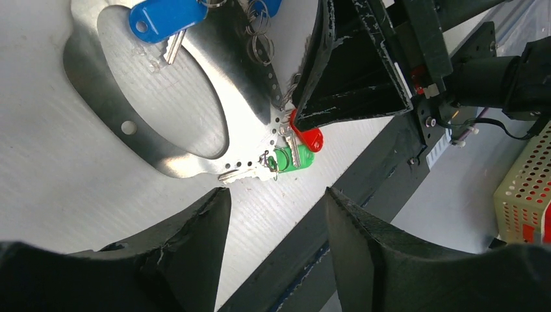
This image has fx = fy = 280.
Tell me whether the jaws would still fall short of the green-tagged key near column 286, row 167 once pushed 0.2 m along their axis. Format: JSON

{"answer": false}

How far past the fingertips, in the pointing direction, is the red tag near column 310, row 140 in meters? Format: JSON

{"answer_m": 0.098}

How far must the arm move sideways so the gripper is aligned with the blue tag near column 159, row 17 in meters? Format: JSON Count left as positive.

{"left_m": 0.071}

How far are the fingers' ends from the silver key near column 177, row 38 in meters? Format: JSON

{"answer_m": 0.122}

